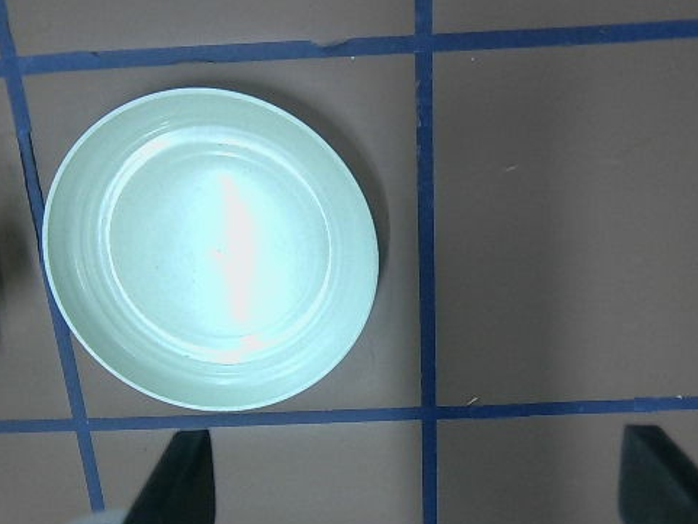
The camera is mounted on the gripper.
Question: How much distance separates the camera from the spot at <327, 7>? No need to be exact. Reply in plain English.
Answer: I'd estimate 383 mm.

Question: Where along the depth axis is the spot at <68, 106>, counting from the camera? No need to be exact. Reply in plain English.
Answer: Around 405 mm.

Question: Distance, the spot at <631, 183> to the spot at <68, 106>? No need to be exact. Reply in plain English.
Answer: I get 338 mm.

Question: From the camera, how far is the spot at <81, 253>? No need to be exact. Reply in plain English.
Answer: 418 mm from the camera.

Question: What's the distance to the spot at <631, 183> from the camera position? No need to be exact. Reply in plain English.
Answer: It's about 405 mm away.

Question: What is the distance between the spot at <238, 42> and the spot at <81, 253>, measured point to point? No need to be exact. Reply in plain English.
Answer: They're about 158 mm apart.

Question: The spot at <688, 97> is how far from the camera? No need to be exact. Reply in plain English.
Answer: About 389 mm.

